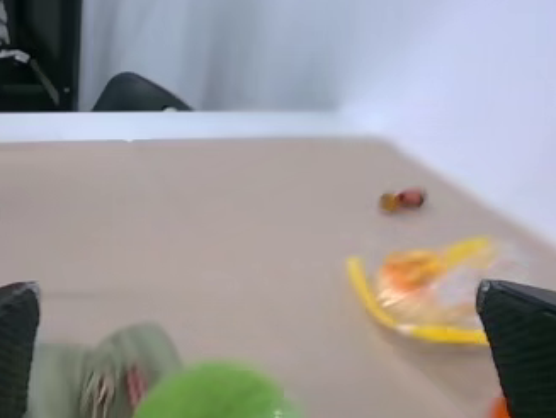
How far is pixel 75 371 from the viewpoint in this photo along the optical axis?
227 mm

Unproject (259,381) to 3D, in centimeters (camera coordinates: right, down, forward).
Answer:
(-0.6, 5.1, 19.8)

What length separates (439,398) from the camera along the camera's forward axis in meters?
0.472

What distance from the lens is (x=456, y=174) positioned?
2.689 ft

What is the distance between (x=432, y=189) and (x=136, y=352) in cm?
63.8

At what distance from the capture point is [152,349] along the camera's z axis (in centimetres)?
23.9

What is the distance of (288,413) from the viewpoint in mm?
191

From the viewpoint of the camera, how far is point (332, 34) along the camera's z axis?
39.73 inches

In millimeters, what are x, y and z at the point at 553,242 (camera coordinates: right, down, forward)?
(277, 35, 716)

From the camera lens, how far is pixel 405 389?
1.550 ft

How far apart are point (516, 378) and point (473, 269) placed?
1.432 feet

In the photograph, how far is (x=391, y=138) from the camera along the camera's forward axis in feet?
3.001

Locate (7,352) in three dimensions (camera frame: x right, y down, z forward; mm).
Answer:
(-36, 19, 85)

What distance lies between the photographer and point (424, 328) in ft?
1.630

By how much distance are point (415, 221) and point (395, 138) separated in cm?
20.3
